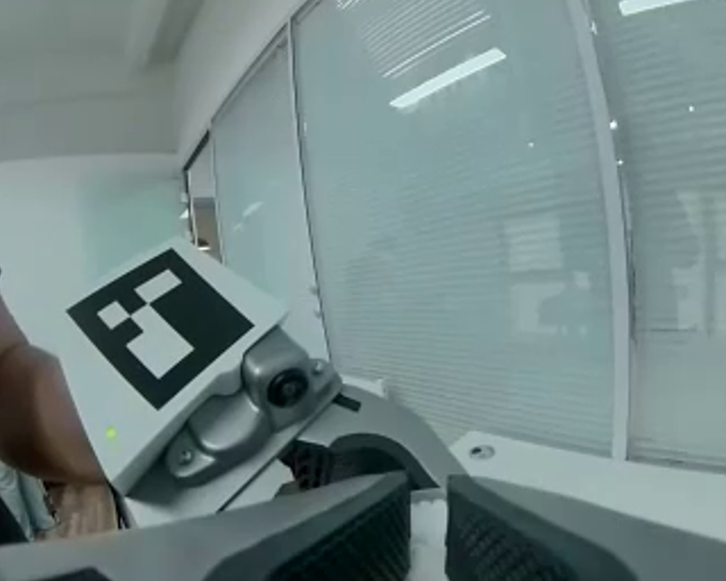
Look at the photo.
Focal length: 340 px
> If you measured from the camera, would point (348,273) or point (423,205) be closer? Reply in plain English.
In the comparison between point (348,273) and point (423,205), the closer to the camera is point (423,205).
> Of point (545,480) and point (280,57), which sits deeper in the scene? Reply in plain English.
In terms of distance to the camera, between point (545,480) and point (280,57) the larger belongs to point (280,57).
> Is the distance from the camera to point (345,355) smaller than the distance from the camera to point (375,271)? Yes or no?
No.
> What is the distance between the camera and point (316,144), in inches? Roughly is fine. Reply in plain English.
Point (316,144) lies at roughly 48 inches from the camera.
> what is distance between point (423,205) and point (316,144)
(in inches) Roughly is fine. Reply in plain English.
The distance from point (423,205) to point (316,144) is 22 inches.
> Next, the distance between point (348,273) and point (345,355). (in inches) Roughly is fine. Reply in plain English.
The estimated distance from point (345,355) to point (348,273) is 12 inches.
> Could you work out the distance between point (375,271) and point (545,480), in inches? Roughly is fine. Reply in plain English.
The straight-line distance between point (375,271) and point (545,480) is 29 inches.
